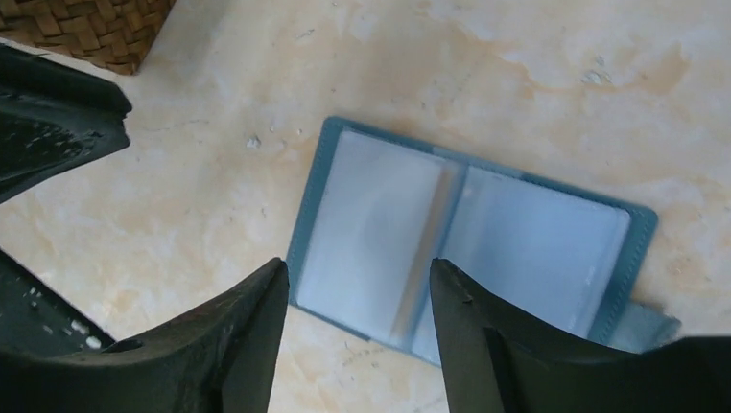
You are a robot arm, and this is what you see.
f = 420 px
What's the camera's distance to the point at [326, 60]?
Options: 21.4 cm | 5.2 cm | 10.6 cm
21.4 cm
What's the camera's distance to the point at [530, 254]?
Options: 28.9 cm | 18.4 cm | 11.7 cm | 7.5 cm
18.4 cm
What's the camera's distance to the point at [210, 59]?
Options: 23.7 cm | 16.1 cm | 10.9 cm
23.7 cm
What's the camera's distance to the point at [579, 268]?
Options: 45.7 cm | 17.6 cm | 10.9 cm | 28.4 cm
17.6 cm
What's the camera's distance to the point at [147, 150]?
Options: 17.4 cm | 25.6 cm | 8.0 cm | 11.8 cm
25.6 cm
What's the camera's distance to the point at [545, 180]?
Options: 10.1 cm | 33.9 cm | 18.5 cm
18.5 cm
